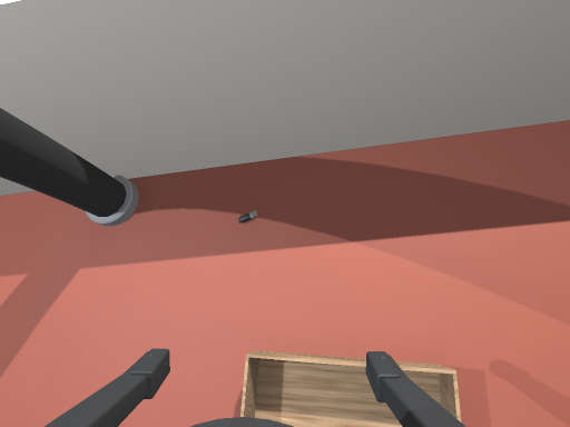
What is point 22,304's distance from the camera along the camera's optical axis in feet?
1.793

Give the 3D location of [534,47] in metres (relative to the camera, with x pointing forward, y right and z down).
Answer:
(0.477, 0.360, -0.240)

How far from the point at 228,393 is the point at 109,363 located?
18.9 cm

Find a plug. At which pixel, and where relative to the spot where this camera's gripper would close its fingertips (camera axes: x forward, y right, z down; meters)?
(247, 217), offset (0.363, -0.050, -0.065)

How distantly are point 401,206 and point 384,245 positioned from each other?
66mm

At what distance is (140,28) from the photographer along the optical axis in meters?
0.409

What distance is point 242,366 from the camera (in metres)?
0.462

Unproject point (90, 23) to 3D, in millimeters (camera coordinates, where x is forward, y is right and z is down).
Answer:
(399, -234, -229)

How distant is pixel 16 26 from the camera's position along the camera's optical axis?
396 mm

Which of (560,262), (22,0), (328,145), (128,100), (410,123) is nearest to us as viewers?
(22,0)

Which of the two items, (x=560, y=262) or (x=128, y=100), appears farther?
(x=128, y=100)

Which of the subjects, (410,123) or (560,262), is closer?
(560,262)

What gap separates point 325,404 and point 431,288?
20.9 cm

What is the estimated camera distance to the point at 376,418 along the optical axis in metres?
0.414

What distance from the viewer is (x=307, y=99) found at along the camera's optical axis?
21.86 inches

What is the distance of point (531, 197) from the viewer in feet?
1.555

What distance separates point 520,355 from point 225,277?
15.93 inches

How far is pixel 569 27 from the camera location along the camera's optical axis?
1.469 feet
